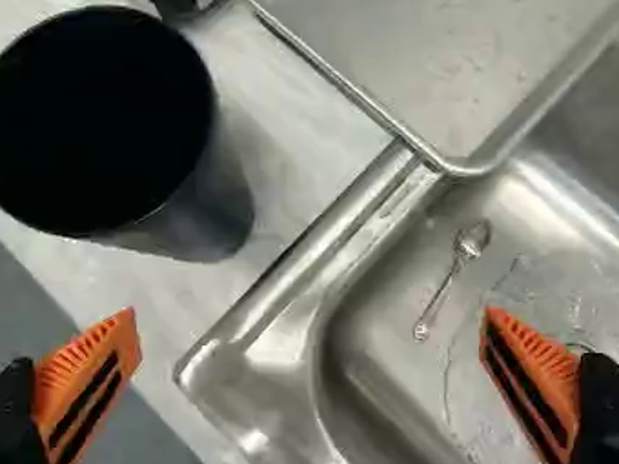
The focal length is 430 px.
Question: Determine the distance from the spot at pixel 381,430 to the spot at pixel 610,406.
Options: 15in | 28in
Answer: 15in

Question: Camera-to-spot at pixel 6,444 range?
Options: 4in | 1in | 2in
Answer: 4in

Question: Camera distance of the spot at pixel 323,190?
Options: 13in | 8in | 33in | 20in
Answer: 13in

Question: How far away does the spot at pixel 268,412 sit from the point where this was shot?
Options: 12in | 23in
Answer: 12in

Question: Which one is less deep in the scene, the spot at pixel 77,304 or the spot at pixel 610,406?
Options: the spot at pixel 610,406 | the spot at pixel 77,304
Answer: the spot at pixel 610,406

